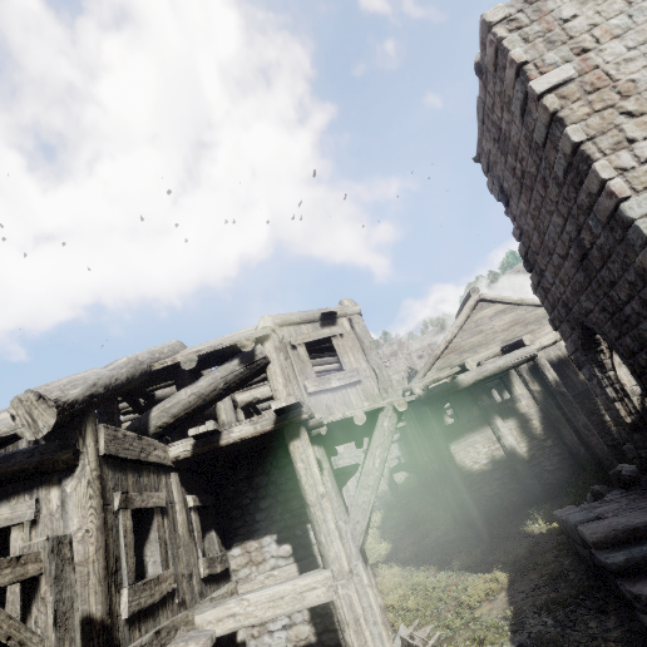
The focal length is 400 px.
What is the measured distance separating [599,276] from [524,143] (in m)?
3.27

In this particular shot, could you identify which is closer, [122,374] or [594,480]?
[122,374]

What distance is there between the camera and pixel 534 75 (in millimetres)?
8053

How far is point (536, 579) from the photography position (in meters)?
9.39

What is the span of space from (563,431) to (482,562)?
22.0 ft

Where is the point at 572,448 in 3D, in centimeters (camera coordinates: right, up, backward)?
(938, -481, -1554)

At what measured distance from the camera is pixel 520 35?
8.42m

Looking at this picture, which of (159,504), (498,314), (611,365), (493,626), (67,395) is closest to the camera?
(67,395)

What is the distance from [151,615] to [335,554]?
109 inches

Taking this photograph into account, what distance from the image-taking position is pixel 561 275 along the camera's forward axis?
10207mm

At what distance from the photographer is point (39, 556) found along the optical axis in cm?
300

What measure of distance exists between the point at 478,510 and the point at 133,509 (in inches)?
465

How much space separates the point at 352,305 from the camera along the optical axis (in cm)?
1059

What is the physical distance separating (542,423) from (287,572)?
12635 mm

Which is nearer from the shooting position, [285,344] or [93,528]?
[93,528]

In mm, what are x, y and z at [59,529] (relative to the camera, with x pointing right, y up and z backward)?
(-3084, -2414, -4337)

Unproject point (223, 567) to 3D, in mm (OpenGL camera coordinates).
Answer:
(-1987, -4846, -7512)

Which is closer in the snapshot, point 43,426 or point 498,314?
point 43,426

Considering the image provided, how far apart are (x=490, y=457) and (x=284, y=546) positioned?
10.8 metres

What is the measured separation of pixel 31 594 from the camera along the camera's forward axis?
2921 millimetres

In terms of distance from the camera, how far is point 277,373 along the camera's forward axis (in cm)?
754

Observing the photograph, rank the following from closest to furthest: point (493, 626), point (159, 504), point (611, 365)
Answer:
point (159, 504) < point (493, 626) < point (611, 365)

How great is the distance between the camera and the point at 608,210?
7.15 metres
